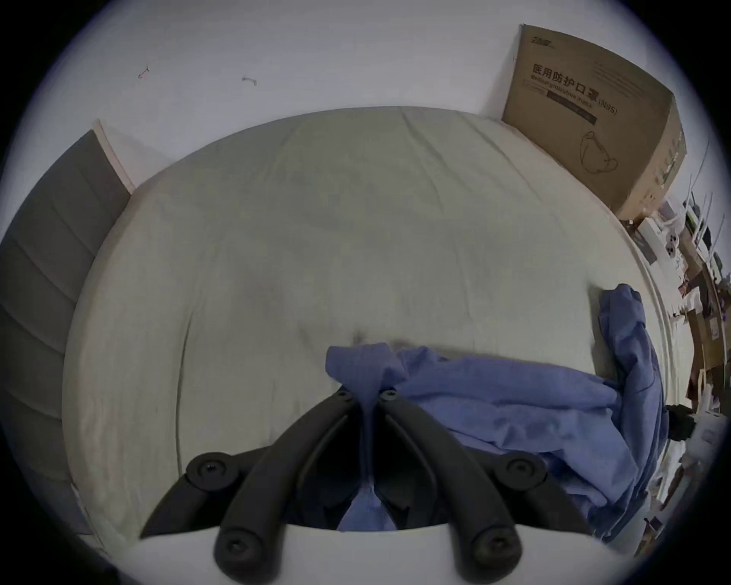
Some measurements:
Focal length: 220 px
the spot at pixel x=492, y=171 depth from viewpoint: 30.8 cm
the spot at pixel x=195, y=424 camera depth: 12.9 cm
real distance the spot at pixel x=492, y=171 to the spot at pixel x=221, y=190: 48.3 cm
